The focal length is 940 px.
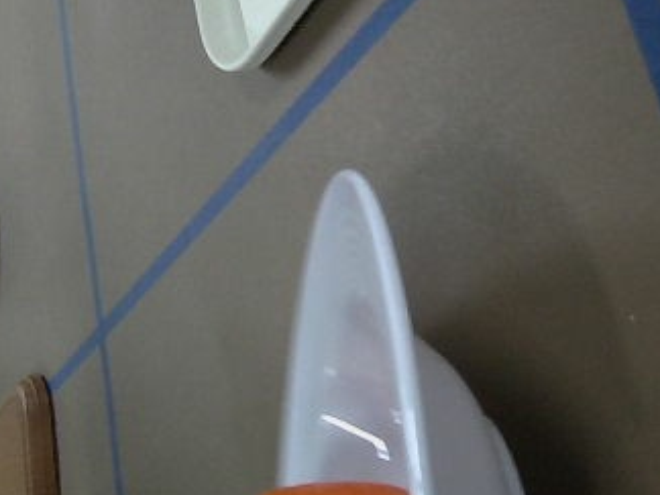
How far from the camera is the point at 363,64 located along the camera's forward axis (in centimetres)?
31.8

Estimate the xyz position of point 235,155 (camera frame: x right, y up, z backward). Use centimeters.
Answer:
(-4.0, 3.9, -40.1)

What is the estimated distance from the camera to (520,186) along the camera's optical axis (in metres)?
0.25

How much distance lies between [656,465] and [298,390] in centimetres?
12.8

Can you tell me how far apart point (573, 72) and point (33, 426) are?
0.50m

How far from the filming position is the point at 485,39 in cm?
26.4

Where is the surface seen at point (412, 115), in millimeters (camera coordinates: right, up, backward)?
(26, 42, -294)

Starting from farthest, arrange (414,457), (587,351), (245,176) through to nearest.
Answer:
(245,176) > (587,351) > (414,457)

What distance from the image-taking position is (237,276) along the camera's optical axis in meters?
0.40

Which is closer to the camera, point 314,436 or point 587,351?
point 587,351

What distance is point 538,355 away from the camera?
24.3 centimetres

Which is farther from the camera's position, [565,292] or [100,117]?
[100,117]

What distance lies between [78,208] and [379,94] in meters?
0.33

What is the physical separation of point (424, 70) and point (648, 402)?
0.12 meters

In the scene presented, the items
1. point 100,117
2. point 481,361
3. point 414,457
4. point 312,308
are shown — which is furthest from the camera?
point 100,117

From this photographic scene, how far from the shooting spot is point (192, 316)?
439mm

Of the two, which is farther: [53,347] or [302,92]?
[53,347]

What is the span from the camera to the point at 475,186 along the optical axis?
10.52 inches

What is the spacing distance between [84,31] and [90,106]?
0.166ft

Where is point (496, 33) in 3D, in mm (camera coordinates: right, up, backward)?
(46, 60, -260)

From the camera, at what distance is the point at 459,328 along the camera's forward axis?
272 mm

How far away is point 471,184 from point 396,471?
8.4 centimetres

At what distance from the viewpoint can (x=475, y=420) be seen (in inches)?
7.02
